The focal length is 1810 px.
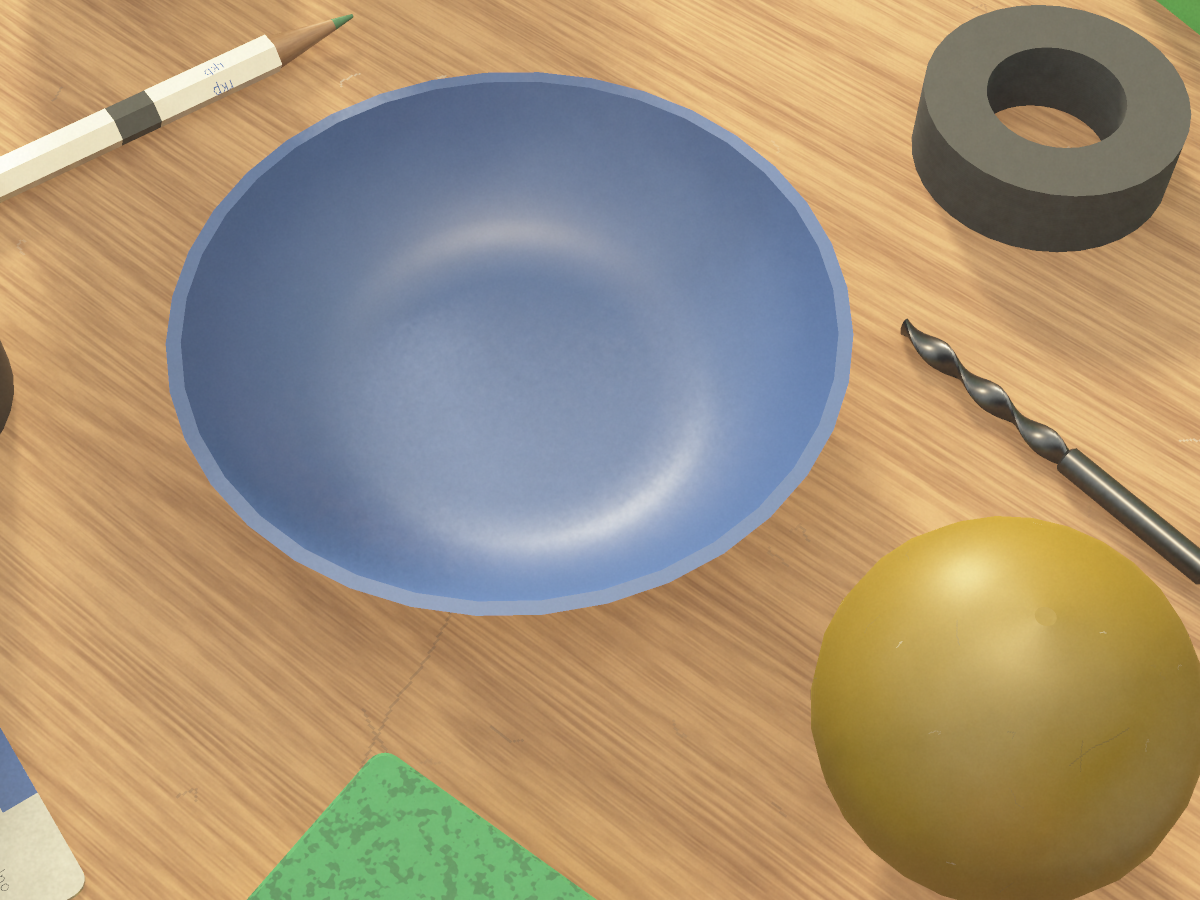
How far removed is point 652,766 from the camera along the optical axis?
0.343 meters

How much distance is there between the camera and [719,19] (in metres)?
0.456

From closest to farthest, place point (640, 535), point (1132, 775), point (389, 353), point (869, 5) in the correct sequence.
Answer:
point (1132, 775), point (640, 535), point (389, 353), point (869, 5)

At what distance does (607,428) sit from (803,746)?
0.080 metres

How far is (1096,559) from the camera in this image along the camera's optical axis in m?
0.297

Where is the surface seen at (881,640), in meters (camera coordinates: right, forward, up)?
(0.046, 0.295, -0.031)

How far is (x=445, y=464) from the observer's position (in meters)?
0.376

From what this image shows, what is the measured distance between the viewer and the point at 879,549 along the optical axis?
0.370 metres

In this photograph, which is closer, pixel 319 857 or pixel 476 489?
pixel 319 857

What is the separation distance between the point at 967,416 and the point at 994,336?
0.023 m

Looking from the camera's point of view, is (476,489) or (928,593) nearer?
(928,593)

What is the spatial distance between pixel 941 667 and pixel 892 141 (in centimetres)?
18.4

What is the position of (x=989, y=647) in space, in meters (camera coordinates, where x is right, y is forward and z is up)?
(0.061, 0.284, -0.031)

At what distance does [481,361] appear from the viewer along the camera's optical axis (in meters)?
0.391

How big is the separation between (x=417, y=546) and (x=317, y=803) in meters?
0.054

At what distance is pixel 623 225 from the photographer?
1.334 feet

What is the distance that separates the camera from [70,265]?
1.345 feet
